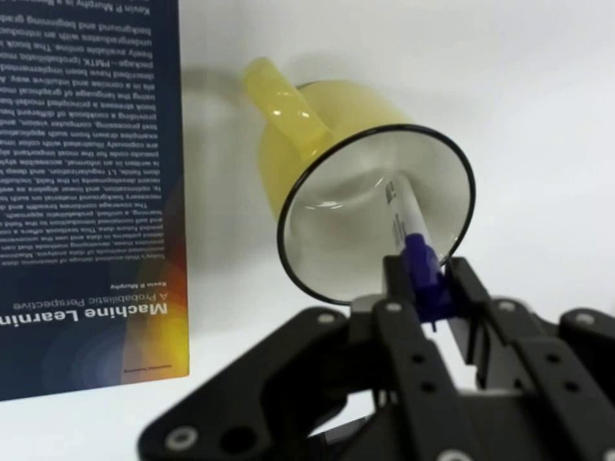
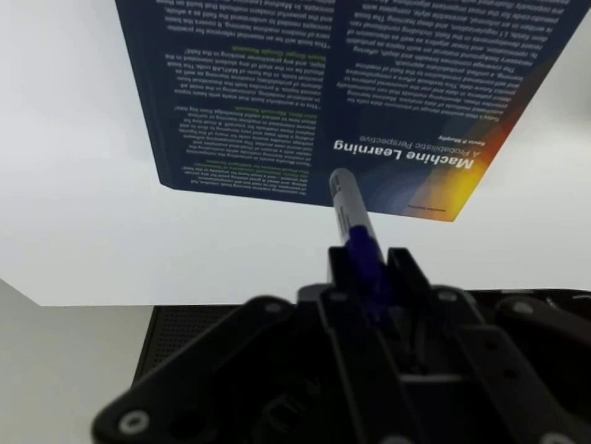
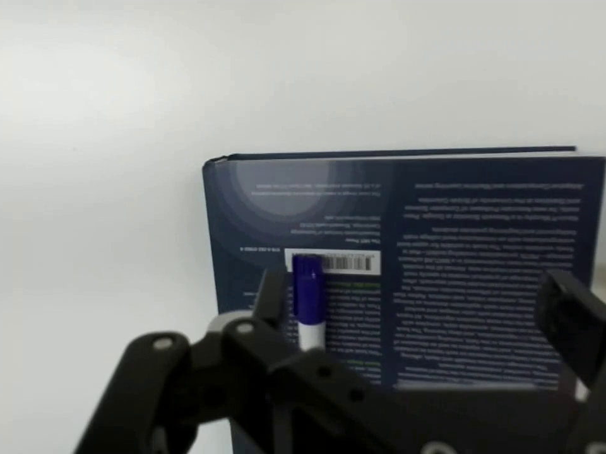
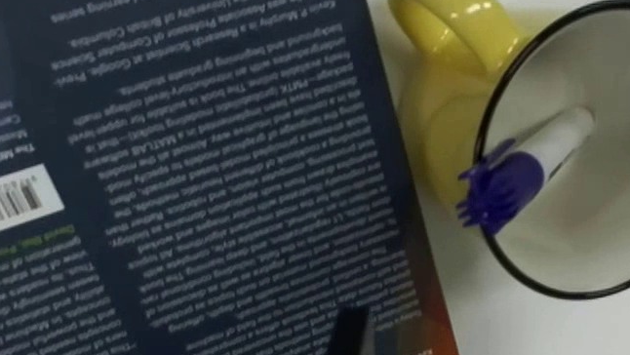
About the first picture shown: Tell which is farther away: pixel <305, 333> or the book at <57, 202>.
the book at <57, 202>
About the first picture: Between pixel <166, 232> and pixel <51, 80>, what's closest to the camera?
pixel <51, 80>
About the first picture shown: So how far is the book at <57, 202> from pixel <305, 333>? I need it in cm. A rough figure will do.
15 centimetres
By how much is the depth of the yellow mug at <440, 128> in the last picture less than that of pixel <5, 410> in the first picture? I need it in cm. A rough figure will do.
7 centimetres
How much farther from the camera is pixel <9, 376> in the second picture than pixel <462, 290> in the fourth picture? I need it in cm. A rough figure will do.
61 centimetres
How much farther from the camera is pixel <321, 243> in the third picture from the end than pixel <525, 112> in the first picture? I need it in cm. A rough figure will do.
12 centimetres
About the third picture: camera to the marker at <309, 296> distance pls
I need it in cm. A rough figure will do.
26 centimetres
